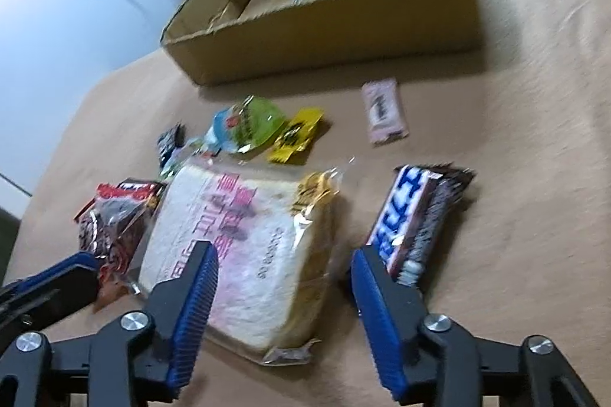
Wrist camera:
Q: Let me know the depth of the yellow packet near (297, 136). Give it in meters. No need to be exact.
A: Approx. 0.24 meters
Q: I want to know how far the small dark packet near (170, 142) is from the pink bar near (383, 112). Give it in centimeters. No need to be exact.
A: Approx. 18 centimeters
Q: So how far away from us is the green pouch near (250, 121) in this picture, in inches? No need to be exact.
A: Approx. 10 inches
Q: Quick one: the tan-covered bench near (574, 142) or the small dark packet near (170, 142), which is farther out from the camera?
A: The small dark packet
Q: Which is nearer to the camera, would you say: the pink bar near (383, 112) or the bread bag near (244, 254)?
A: The bread bag
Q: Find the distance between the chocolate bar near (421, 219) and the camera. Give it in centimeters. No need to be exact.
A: Approx. 15 centimeters
